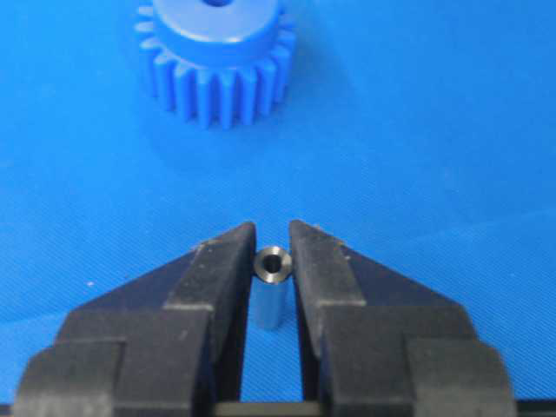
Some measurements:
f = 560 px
For the shaft located at (271, 278) versus the point at (450, 129), the deeper object is the point at (450, 129).
Comparing the point at (99, 100) and the point at (378, 360), the more distant object is the point at (99, 100).
In the depth comparison of the point at (371, 291) and the point at (469, 297), the closer one is the point at (371, 291).
The distance from the camera to the point at (550, 354) is 20.5 centimetres.
Relative to the camera, the point at (461, 284) sits at a depth of 21.5 centimetres.
